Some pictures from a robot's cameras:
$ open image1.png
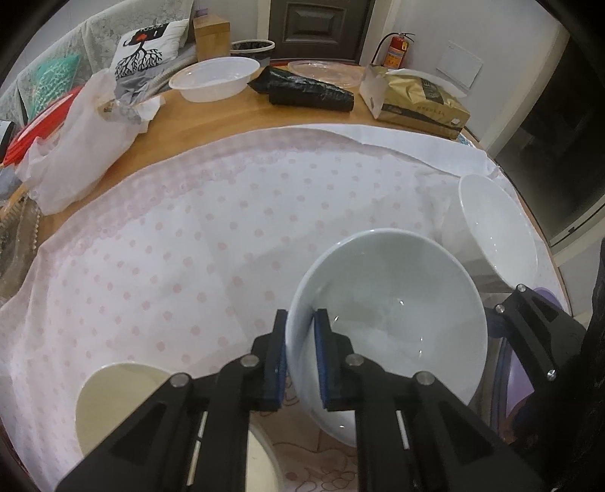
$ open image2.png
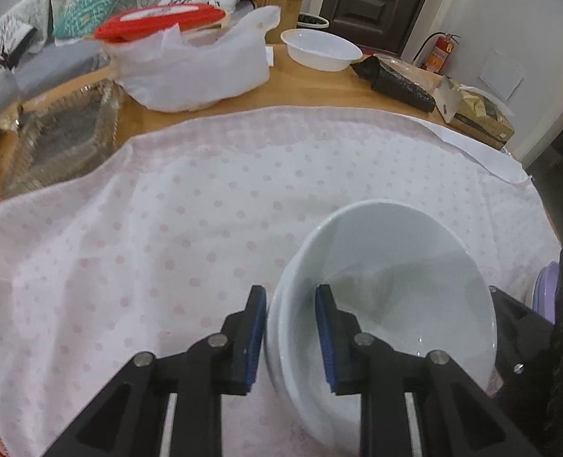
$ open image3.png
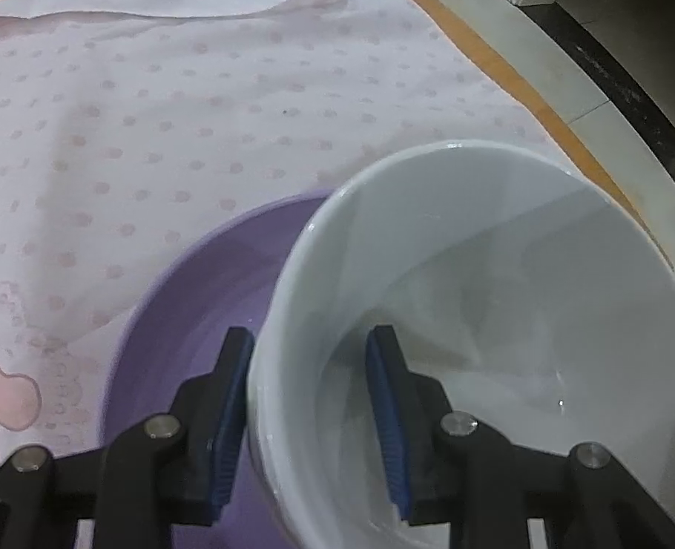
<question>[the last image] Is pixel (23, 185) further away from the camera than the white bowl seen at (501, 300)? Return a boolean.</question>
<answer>True</answer>
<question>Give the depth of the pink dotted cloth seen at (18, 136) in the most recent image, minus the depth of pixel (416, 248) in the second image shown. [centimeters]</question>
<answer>6.5</answer>
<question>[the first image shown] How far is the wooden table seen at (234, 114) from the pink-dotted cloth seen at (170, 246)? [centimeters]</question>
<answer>19.8</answer>
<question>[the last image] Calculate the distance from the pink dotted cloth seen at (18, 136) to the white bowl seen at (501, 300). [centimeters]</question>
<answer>25.1</answer>
